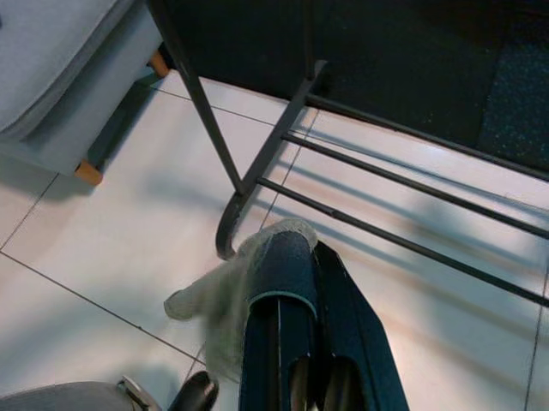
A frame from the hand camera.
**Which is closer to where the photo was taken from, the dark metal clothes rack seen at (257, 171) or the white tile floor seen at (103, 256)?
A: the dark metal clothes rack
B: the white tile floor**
A

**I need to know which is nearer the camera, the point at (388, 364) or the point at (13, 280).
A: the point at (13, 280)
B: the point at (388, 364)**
B

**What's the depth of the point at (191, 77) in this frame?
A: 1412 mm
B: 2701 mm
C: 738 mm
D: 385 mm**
D

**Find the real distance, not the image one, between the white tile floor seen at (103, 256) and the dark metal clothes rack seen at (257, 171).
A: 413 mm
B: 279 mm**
A

